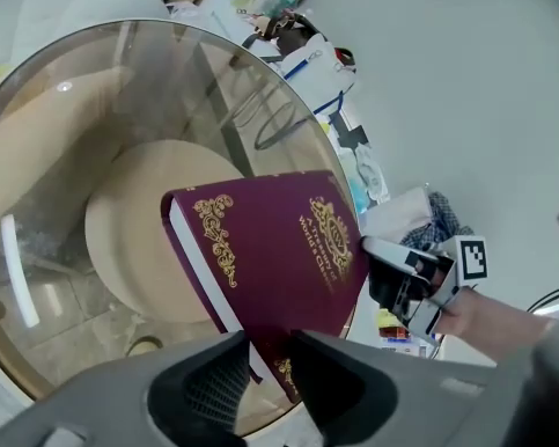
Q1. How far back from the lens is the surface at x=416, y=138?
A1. Its depth is about 49.6 centimeters.

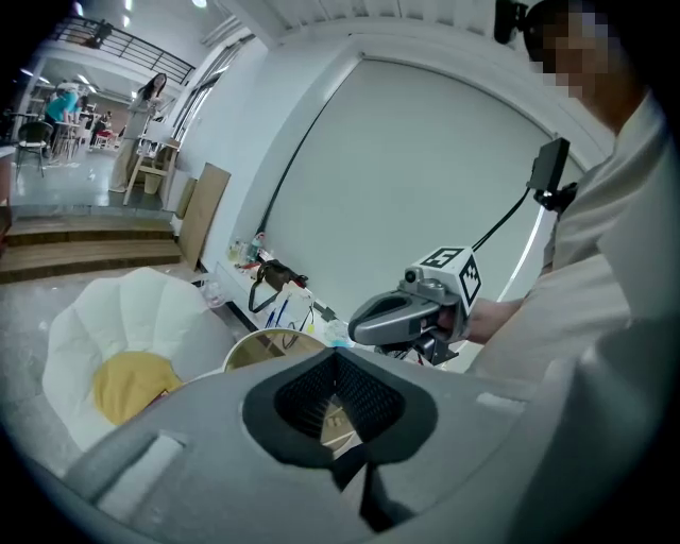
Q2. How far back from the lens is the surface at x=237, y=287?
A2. Its depth is about 112.3 centimeters.

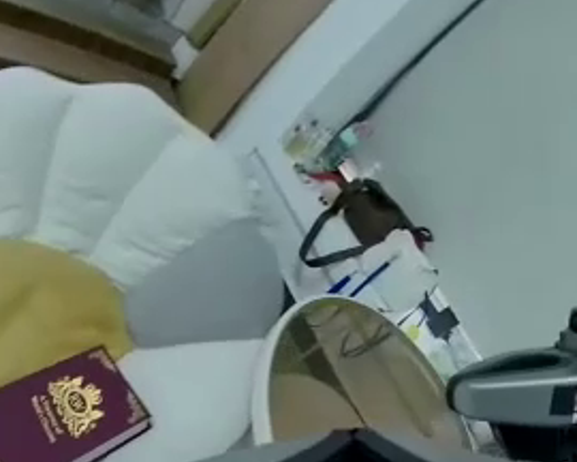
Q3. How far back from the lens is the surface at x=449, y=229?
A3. Its depth is about 104.0 centimeters.

